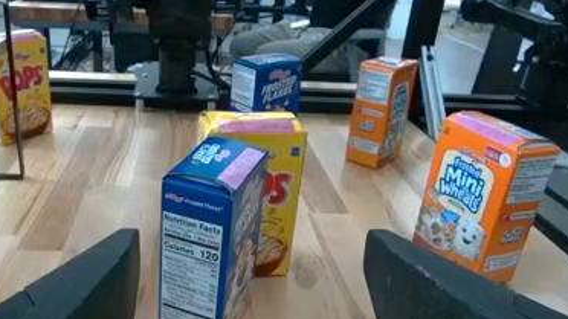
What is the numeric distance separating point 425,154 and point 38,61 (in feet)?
1.644

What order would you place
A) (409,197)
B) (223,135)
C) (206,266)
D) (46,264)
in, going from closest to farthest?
(206,266) → (223,135) → (46,264) → (409,197)

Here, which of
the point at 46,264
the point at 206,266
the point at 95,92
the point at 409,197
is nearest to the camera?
the point at 206,266

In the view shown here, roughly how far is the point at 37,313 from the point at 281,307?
0.314 m

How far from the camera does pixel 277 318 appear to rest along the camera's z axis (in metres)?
0.352

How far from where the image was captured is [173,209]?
26.7 centimetres

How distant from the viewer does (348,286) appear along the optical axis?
398 mm

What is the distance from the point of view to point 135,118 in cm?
68.6

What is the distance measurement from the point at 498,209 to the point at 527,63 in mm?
608

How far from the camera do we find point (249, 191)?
0.293m

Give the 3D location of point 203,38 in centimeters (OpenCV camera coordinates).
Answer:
(-11.8, -17.6, 71.5)

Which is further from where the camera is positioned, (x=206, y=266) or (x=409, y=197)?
(x=409, y=197)

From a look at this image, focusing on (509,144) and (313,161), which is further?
(313,161)

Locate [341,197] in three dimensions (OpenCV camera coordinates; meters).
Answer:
(0.058, 0.040, 0.534)

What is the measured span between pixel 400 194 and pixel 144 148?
304 millimetres

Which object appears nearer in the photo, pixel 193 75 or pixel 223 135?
pixel 223 135

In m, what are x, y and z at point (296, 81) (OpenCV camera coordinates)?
(0.013, -0.089, 0.577)

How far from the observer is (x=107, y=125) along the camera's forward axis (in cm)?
65.1

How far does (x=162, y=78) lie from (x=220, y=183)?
0.511 meters

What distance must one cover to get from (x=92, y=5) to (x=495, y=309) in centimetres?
58.0

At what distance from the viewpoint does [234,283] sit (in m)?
0.301

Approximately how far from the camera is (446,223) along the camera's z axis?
42.7 cm

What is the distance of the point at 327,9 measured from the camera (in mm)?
2262
